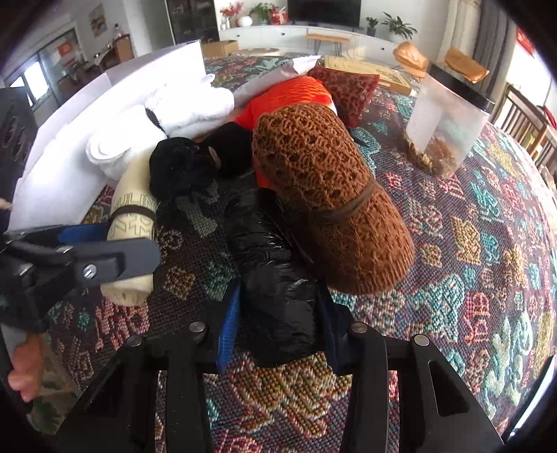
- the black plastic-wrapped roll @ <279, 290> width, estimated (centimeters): 4
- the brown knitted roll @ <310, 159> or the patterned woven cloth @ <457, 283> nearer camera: brown knitted roll
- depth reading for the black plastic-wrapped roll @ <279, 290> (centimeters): 10
